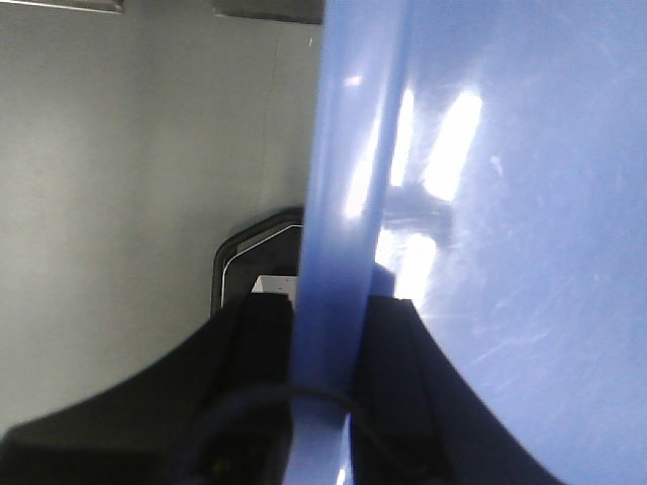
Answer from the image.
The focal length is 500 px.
- Now find how far the spot at pixel 416,53 is from the spot at pixel 631,22. In mm, please.
- approx. 69 mm
- Can you tell how far the spot at pixel 416,53 is from the camera? In mm, please.
- approx. 160 mm
- how far away is the spot at pixel 21,247 from the camera in this shot
In mm, please.
- approx. 1185 mm
